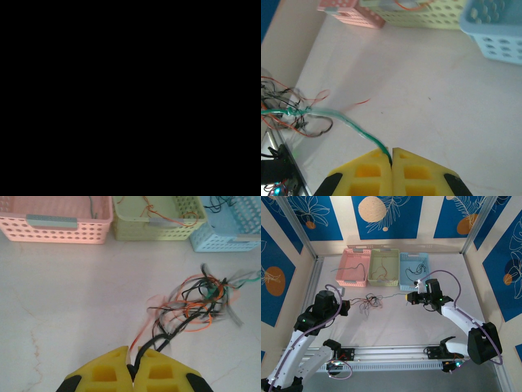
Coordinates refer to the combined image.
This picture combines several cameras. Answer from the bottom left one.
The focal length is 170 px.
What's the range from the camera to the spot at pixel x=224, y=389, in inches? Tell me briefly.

The spot at pixel x=224, y=389 sits 12.9 inches from the camera.

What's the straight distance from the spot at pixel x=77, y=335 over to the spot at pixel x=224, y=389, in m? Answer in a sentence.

The Euclidean distance from the spot at pixel x=77, y=335 to the spot at pixel x=224, y=389 measures 0.310 meters.

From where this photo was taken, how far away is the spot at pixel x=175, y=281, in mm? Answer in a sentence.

The camera is separated from the spot at pixel x=175, y=281 by 392 millimeters.

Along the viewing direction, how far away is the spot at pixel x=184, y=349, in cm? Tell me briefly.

The depth of the spot at pixel x=184, y=349 is 33.8 centimeters.

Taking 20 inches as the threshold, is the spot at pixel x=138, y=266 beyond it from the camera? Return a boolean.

False

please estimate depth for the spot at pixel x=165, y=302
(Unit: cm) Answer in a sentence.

From the viewpoint of this photo, the spot at pixel x=165, y=302 is 36.7 centimeters away.

